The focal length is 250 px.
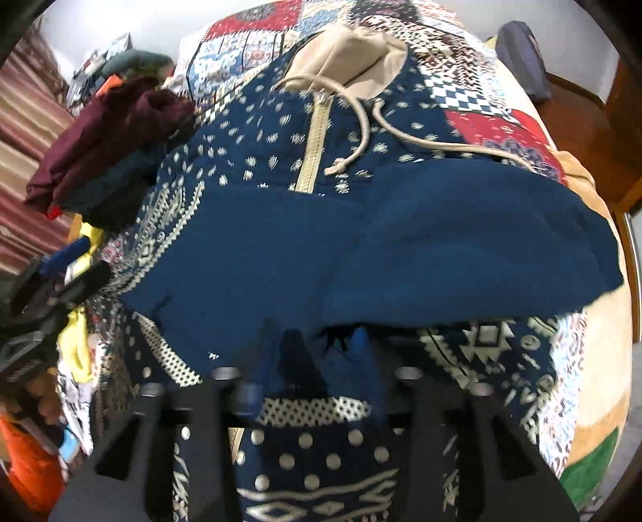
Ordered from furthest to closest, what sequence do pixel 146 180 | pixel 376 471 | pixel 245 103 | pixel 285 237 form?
pixel 146 180
pixel 245 103
pixel 285 237
pixel 376 471

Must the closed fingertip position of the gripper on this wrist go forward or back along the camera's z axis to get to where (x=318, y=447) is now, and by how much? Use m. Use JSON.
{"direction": "back", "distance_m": 0.023}

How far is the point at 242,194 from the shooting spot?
0.667ft

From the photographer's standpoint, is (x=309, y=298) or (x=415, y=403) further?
(x=309, y=298)

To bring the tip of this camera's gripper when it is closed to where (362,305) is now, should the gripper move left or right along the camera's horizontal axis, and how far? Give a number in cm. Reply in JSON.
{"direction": "right", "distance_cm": 2.5}

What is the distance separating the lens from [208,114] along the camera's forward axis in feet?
1.18

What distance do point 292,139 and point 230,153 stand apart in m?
0.07

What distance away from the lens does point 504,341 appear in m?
0.11

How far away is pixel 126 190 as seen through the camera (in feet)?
0.95

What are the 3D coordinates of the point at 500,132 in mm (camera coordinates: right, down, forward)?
(195, -138, 174)

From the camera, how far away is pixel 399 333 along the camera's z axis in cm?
13.1

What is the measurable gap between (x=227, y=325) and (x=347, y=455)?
0.11m

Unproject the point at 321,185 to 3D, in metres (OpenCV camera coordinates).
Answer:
(0.006, -0.063, 0.189)

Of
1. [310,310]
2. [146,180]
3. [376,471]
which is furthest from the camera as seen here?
[146,180]

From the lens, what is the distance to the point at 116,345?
18.3 centimetres

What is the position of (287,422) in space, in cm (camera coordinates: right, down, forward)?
(-1.4, 8.5, 11.4)

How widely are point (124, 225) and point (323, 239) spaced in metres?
0.38

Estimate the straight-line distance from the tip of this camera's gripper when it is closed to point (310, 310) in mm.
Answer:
21

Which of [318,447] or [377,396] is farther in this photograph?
[318,447]

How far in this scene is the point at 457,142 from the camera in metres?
0.16

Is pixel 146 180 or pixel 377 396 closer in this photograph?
pixel 377 396

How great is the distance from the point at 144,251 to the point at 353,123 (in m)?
0.25

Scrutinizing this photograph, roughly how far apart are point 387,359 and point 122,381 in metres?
0.21

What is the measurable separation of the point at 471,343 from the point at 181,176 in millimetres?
321

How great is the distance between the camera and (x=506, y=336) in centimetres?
10.9

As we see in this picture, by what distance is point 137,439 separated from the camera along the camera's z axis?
4.5 cm

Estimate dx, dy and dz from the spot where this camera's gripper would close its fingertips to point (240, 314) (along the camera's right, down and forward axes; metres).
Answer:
(-0.048, -0.005, 0.024)
